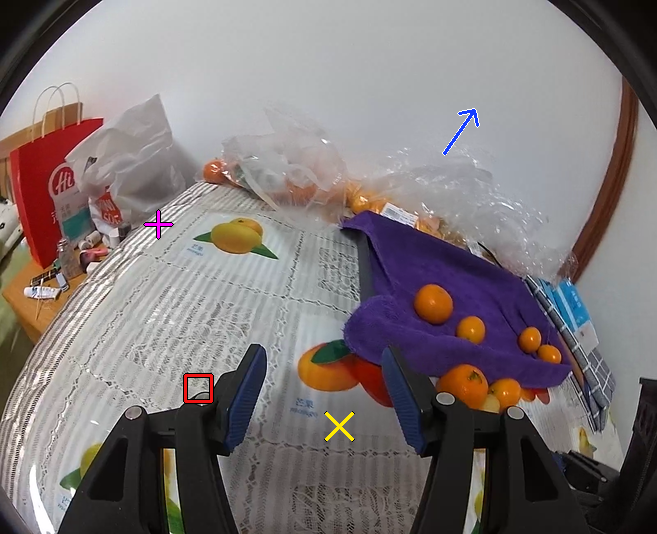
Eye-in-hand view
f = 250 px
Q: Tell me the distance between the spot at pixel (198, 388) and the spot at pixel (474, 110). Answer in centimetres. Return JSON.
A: {"estimate_cm": 59.3}
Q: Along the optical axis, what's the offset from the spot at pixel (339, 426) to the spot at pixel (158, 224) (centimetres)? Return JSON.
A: {"estimate_cm": 9.0}
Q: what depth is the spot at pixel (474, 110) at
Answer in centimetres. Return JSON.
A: {"estimate_cm": 34.2}
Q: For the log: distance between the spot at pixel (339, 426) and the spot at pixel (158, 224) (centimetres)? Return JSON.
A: {"estimate_cm": 26.2}
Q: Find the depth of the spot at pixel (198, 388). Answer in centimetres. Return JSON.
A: {"estimate_cm": 12.9}
